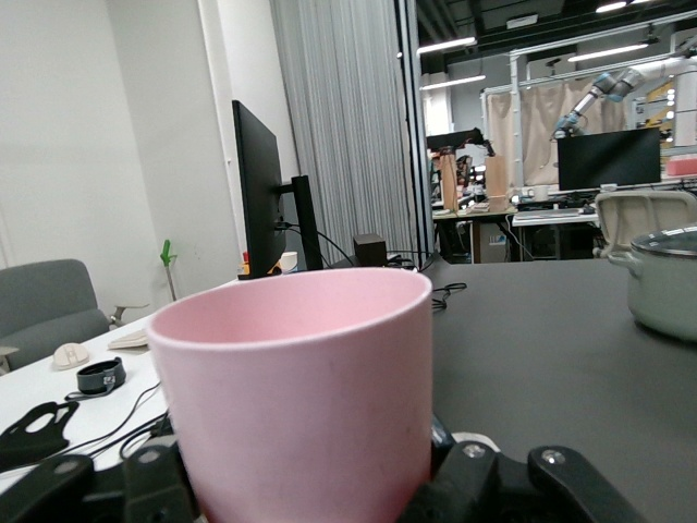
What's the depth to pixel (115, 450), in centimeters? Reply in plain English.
Measured from the camera, pixel (115, 450) is 54.1 centimeters away.

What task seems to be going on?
The gripper seems to be picking up or holding a pink cup.

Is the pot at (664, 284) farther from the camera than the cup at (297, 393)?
yep

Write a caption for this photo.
A pink cup seen up close from a gripper's camera, with desks and monitors in an office lab behind it.

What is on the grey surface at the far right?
It is a pale green pot with a glass lid.

